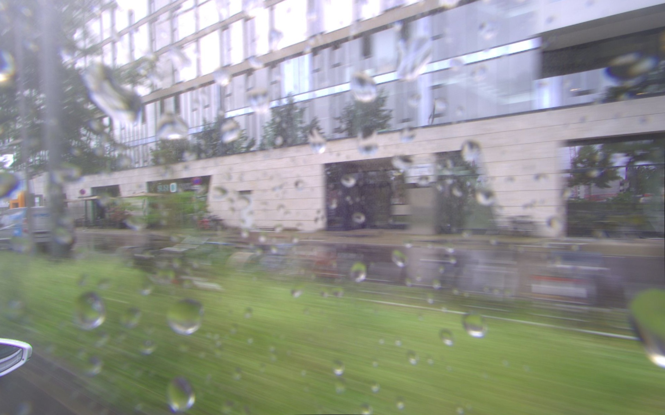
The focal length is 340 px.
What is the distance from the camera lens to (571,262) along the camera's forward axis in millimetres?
3767

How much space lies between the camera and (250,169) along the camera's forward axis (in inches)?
866

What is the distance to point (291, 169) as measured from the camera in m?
20.2

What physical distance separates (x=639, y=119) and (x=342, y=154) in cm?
1202

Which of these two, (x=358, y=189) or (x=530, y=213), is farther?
(x=358, y=189)

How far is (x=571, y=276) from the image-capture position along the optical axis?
3.71 meters

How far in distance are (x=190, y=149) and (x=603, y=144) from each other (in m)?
24.7

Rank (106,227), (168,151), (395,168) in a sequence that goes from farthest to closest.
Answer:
(106,227) > (395,168) > (168,151)

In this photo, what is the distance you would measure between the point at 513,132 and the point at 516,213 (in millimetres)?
3206

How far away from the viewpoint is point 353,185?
20.3m

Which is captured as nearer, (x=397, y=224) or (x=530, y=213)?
(x=530, y=213)

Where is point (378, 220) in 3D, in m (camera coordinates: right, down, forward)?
(2.97, 0.40, 22.28)

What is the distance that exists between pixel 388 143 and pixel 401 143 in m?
0.66

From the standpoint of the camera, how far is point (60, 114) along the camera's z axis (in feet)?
24.3

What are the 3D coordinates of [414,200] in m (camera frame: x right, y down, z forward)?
(3.73, -0.59, 15.45)

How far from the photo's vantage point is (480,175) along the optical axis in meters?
14.7

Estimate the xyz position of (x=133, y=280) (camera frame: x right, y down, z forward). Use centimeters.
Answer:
(-289, 93, 493)

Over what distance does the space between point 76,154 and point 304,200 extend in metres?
10.8

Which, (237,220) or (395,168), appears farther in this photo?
(237,220)

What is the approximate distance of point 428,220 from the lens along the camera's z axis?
15146mm

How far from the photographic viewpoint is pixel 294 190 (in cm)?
2006

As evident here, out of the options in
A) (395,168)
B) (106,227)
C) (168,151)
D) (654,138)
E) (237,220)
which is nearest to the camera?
(168,151)

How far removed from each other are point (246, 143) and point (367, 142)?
11.5 m
